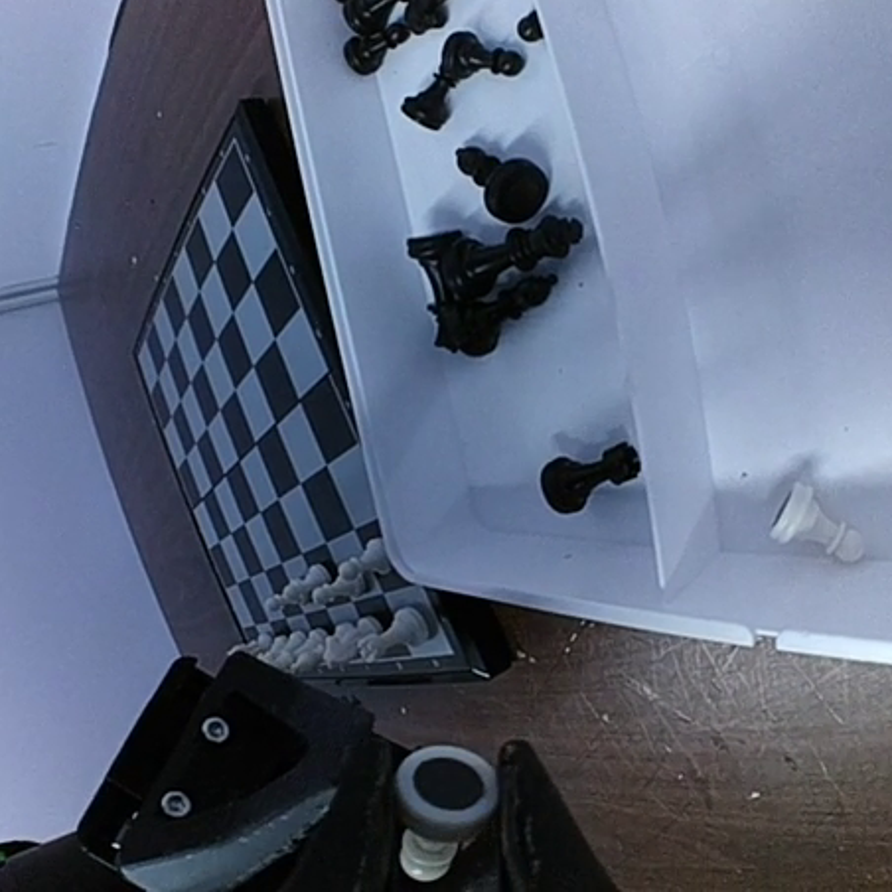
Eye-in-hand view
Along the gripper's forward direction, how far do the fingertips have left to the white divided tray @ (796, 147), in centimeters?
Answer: 8.4 centimeters
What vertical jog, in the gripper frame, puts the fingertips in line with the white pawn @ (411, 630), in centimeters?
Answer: down: 10.7 centimeters
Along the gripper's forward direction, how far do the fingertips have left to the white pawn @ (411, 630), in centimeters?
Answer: 15.1 centimeters
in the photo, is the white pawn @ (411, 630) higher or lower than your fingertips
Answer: higher
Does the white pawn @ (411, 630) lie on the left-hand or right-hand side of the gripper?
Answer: left
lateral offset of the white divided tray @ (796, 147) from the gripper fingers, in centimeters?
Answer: right: 8.2 centimeters
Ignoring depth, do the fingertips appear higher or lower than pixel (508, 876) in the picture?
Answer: higher
